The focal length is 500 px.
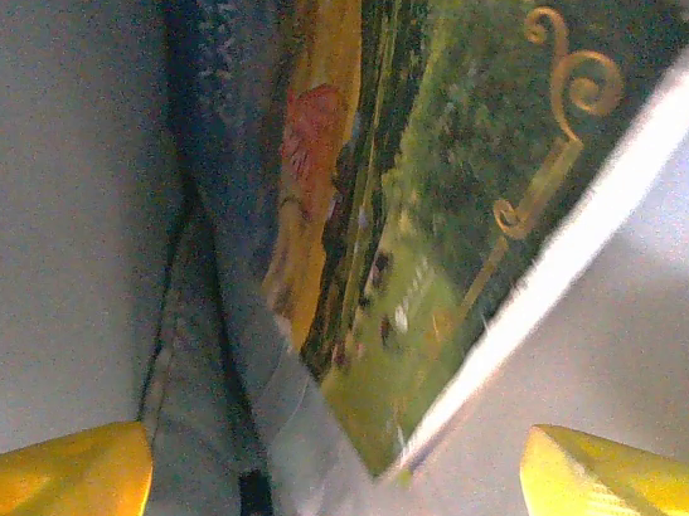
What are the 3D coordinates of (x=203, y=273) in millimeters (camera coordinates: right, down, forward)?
(-80, 9, 277)

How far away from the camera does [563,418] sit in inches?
4.61

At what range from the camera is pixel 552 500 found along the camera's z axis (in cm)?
8.2

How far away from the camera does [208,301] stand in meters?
0.27

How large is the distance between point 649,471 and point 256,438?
21.1 cm

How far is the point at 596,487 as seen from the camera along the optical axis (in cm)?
7.0

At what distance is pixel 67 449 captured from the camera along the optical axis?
77 mm

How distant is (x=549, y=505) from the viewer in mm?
83

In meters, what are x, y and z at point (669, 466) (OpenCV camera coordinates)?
(0.049, 0.031, 0.074)

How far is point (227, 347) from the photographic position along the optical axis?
270 mm

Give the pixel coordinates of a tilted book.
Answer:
[421, 220]

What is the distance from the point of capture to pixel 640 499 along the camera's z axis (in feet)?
0.21
